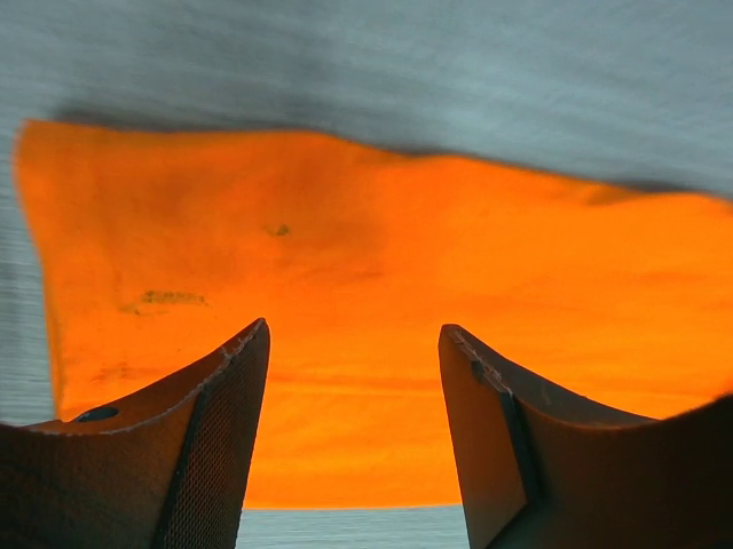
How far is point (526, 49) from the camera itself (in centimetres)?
15.4

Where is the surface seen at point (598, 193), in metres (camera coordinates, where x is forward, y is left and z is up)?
(0.184, -0.095, 0.034)

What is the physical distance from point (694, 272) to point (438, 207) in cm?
13.5

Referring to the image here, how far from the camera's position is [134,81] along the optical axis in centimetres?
13.9

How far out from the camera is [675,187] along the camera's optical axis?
19.0 centimetres

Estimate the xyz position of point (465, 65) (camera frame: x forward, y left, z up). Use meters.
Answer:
(0.153, -0.034, 0.073)

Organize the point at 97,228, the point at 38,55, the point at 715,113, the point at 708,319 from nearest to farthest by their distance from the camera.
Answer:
the point at 38,55 → the point at 97,228 → the point at 715,113 → the point at 708,319

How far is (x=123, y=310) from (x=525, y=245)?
0.162 meters

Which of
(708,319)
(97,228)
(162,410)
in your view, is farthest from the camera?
(708,319)

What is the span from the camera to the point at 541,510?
0.070m

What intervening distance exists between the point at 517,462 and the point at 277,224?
118 millimetres

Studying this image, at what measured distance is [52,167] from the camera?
0.143 metres

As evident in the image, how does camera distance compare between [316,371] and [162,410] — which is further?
[316,371]

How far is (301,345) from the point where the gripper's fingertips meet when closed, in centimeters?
4.9

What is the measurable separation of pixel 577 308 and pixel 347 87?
14.2 centimetres

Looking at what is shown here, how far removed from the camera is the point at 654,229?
19.6 centimetres

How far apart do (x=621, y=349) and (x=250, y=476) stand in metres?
0.194

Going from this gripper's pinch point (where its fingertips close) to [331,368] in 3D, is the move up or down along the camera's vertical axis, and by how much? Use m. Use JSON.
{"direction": "down", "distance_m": 0.022}

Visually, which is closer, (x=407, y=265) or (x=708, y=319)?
(x=407, y=265)

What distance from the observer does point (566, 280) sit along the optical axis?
200mm

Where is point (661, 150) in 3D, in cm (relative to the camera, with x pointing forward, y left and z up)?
(18.1, -11.9, 5.2)

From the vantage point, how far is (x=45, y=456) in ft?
0.148

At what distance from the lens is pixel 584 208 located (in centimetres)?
18.6

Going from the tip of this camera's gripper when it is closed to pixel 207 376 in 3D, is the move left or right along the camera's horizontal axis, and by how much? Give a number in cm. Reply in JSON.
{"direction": "left", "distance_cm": 3.2}

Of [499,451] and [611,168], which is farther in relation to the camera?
[611,168]

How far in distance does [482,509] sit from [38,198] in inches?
6.40

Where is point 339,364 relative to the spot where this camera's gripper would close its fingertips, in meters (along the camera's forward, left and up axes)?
(0.049, 0.009, -0.020)
